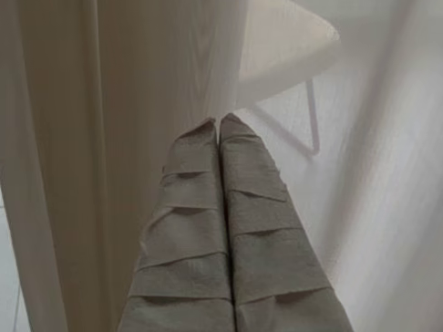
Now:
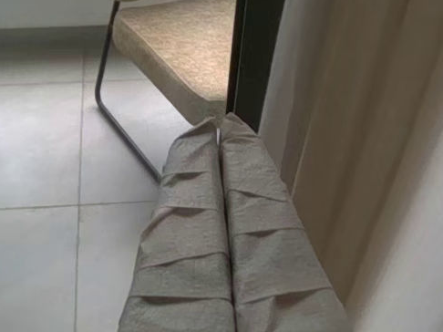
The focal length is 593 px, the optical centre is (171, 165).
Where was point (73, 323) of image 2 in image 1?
[13, 323]
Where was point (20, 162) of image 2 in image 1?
out of view
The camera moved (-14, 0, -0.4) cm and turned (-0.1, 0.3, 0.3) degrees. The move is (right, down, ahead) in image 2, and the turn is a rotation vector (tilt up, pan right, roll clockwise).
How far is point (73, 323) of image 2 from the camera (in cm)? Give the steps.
In image 1: (13, 323)
Lens distortion: small
Corrected for the turn = (13, 323) rotated by (0.1, -0.3, -0.3) degrees = (11, 323)
Disparity in x = 11 - 73 = -62 px
Pixels from centre = 11 - 171 = -160 px
Depth = (focal length * move right - pixels from centre * move ahead) / disparity = (593 * (-14) - (-160) * (-0.4)) / (-62) = (-8302 - 64) / (-62) = -8366 / (-62) = 134.9 cm
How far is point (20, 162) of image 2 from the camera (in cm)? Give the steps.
In image 1: out of view, so can't triangulate
Depth by eye ~ 172.8 cm
